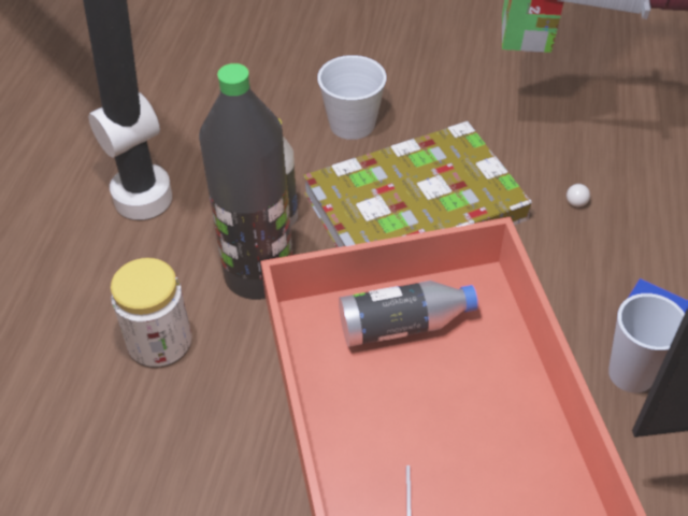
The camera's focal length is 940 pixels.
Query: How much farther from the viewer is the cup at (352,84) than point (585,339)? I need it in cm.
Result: 23.2 cm
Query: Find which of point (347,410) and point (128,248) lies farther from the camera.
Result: point (128,248)
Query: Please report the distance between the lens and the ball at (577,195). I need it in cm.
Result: 120.3 cm
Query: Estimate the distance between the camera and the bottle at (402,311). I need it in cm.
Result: 105.0 cm
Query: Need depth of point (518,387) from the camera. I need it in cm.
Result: 104.6 cm
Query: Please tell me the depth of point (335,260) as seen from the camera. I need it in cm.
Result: 109.0 cm
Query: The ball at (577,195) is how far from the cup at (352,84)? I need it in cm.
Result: 35.4 cm
